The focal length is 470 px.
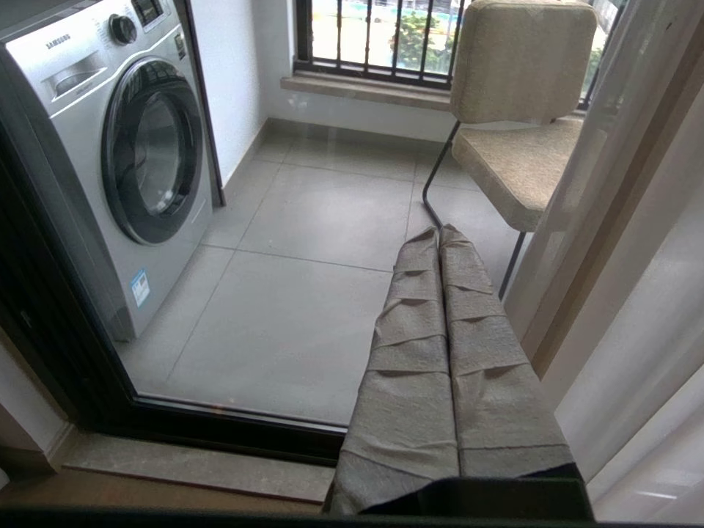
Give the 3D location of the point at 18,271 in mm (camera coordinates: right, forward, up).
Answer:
(-569, 871, -14)

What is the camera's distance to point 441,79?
2032 mm

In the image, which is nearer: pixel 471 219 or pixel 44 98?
pixel 44 98

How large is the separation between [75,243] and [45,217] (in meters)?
0.21

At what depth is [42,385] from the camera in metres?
1.06

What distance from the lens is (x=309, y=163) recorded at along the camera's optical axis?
1985 mm

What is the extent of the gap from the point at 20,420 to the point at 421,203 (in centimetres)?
137.0

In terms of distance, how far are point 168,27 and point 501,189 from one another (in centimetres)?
97.4

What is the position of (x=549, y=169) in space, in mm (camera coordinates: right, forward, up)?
(622, 1431, 294)

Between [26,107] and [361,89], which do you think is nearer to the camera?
[26,107]

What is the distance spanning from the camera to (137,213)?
1.19 metres

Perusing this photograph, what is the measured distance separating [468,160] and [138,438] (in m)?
1.20

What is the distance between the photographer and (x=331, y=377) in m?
1.31

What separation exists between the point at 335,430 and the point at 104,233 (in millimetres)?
679

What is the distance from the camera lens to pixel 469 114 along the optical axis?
5.189 ft

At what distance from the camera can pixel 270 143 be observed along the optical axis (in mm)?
2064

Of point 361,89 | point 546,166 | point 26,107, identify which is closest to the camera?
point 26,107

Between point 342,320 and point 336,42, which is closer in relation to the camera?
point 342,320

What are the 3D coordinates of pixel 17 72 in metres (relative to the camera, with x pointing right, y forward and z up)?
(-0.550, 0.842, 0.318)

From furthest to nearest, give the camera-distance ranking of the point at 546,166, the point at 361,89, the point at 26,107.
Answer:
the point at 361,89
the point at 546,166
the point at 26,107

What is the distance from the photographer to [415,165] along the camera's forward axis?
6.607ft

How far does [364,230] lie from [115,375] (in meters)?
0.93

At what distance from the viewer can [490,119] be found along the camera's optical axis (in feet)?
5.29
